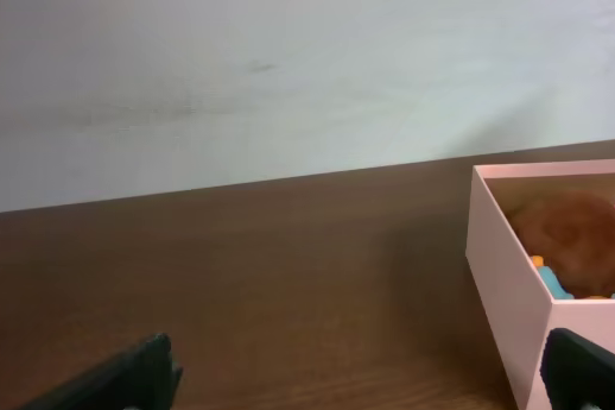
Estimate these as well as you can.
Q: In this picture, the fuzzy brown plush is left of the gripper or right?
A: Right
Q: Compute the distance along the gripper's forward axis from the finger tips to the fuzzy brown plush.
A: ~0.217 m
